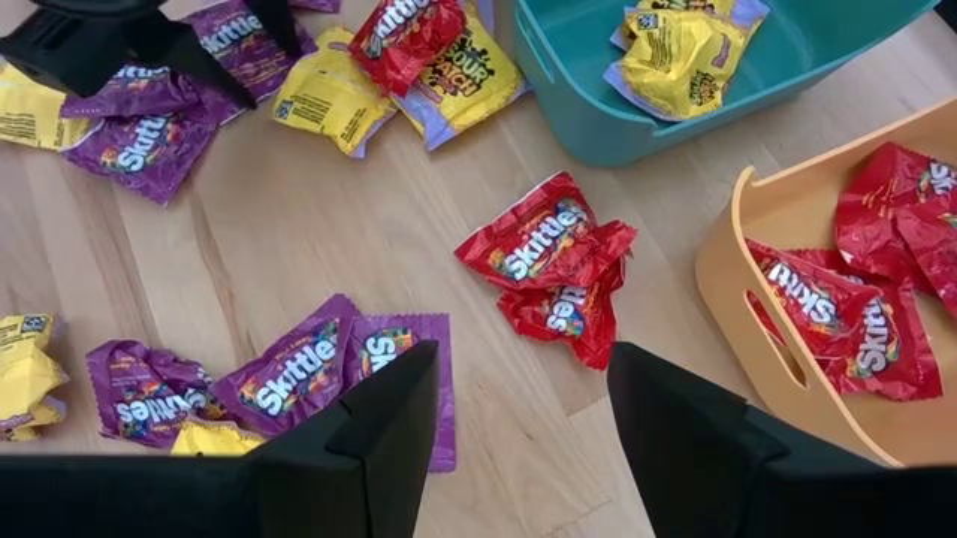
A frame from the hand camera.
how much do we shift the wrist sideways to center the fingers on the red candy packet at <543, 248>
=> right: 25mm
You're trying to reach the orange bin at <779, 211>. Move left or right?
=> right
What's the horizontal offset of the purple packet at <386, 335> from the tool tip in this view?
=> left: 60mm
